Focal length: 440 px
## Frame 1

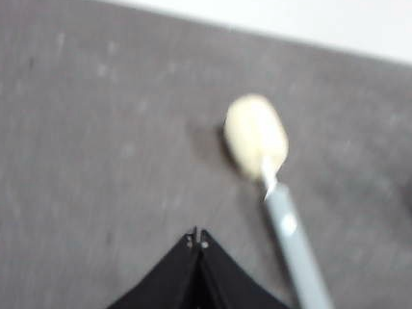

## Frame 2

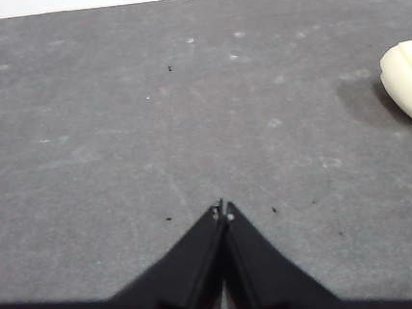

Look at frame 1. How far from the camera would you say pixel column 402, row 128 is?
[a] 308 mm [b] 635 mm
[b]
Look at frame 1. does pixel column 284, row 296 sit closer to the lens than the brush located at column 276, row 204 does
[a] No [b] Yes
[b]
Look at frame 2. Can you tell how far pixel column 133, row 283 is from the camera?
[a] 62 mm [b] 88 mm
[b]
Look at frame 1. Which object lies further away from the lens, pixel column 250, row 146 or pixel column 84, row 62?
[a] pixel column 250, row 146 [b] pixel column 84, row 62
[b]
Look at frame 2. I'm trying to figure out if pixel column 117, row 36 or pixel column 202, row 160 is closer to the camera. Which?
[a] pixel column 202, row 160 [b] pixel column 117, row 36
[a]
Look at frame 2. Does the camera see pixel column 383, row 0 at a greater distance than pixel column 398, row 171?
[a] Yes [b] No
[a]
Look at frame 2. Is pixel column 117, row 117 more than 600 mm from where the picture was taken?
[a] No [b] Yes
[a]
